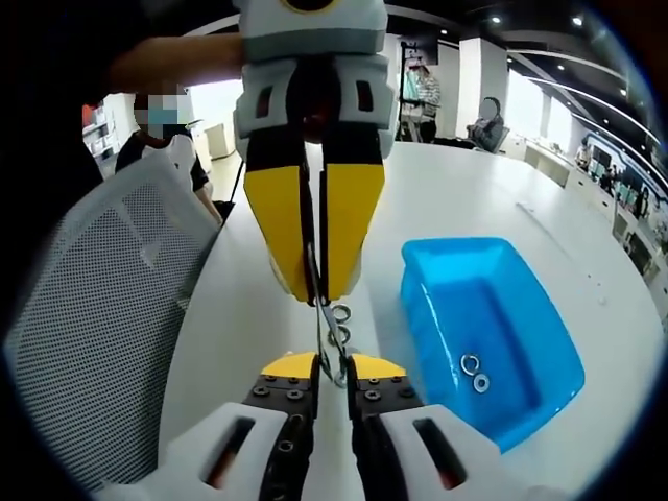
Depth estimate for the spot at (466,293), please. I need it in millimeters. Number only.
190
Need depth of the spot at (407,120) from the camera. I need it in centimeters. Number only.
182
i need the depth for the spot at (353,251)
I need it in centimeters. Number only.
7
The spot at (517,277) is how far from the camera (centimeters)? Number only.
16
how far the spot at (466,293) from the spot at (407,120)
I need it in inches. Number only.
87
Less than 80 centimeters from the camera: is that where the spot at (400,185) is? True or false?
true
